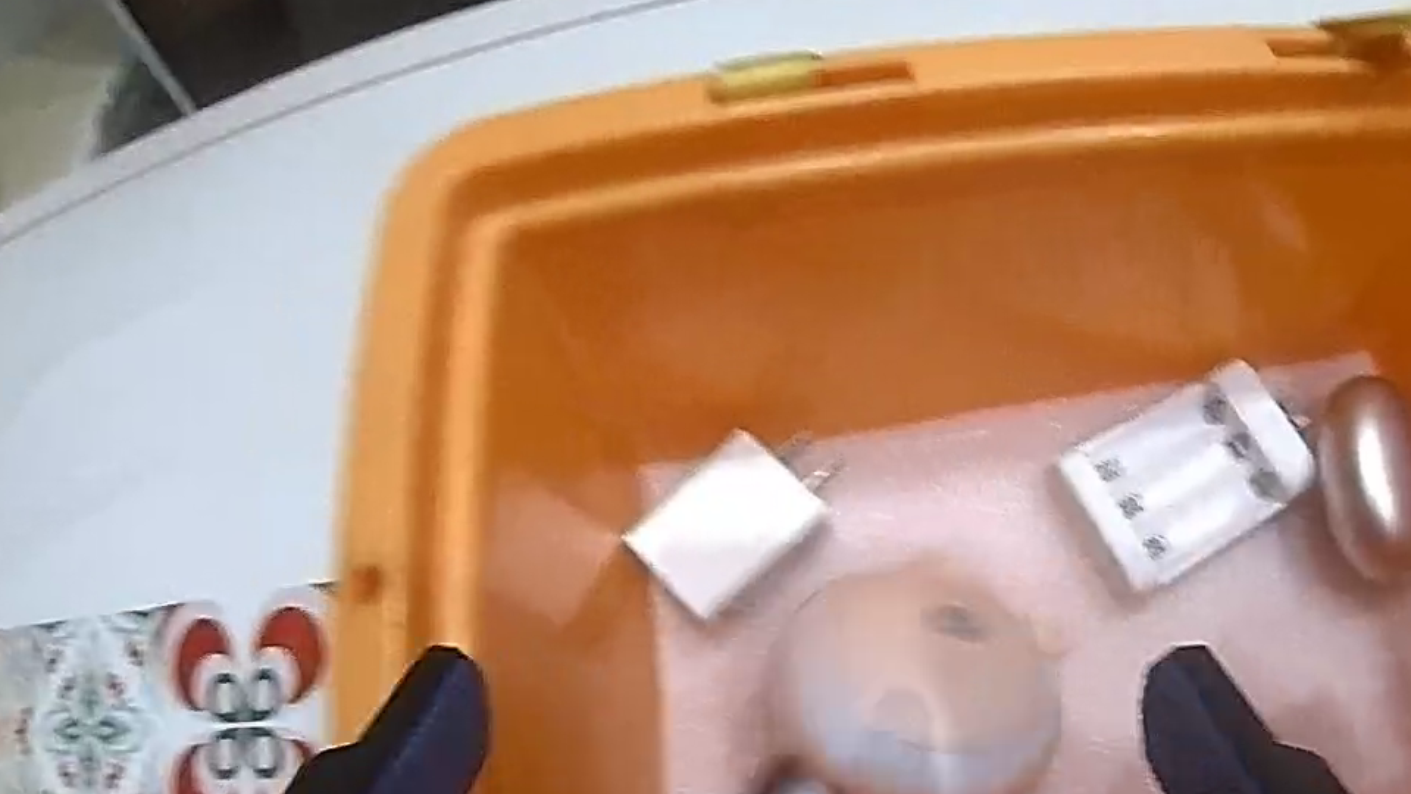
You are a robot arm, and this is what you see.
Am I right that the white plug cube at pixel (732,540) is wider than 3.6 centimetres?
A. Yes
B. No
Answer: A
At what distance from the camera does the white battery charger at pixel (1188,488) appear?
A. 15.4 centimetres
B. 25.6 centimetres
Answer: B
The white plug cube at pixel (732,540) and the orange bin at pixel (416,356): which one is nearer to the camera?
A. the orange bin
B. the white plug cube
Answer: A
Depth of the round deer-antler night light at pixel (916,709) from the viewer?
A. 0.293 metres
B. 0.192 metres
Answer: B
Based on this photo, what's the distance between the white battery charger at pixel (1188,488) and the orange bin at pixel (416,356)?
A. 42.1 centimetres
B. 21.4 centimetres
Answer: B
